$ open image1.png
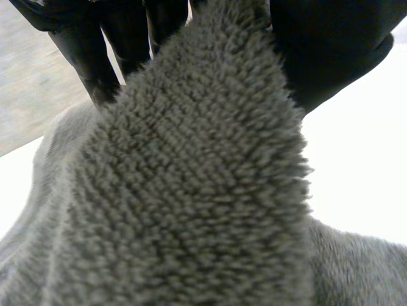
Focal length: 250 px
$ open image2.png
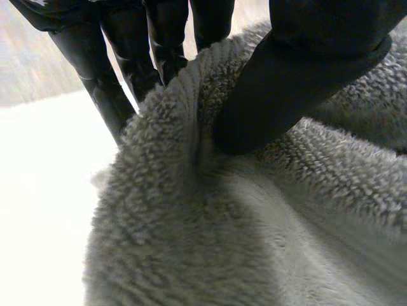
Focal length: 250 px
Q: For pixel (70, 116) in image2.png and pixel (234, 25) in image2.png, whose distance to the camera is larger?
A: pixel (234, 25) in image2.png
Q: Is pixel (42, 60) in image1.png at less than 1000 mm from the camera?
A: yes
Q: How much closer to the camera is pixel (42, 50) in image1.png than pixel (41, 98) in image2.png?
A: 90 mm
